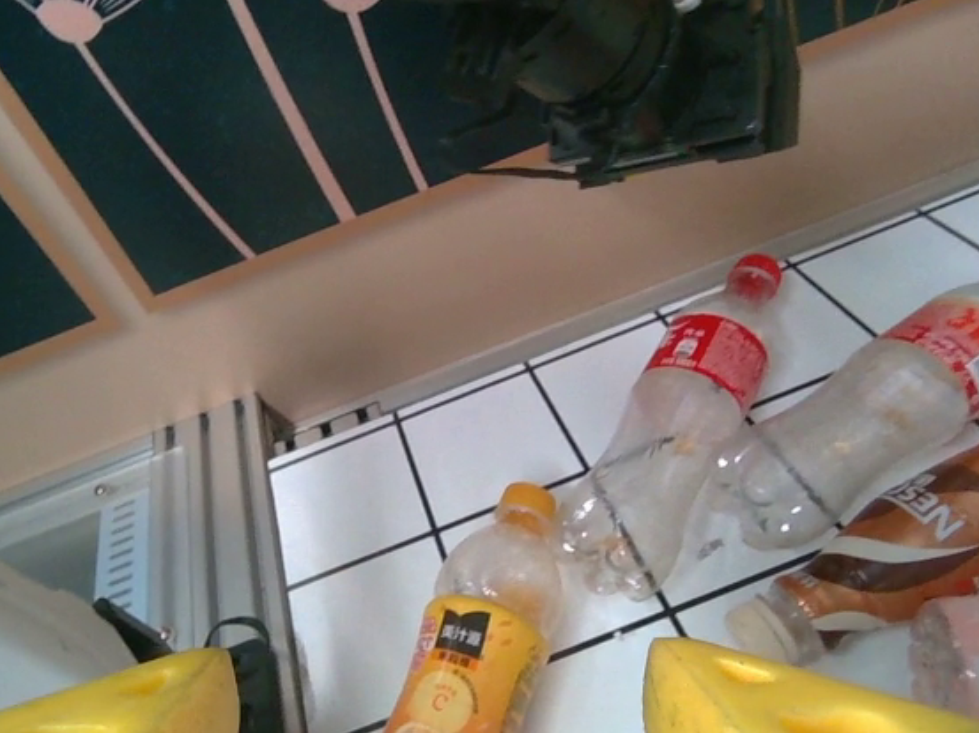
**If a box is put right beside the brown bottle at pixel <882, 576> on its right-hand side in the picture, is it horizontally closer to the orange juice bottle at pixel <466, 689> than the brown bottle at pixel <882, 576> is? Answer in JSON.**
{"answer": "no"}

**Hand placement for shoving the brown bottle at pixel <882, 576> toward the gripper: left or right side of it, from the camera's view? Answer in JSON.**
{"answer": "right"}

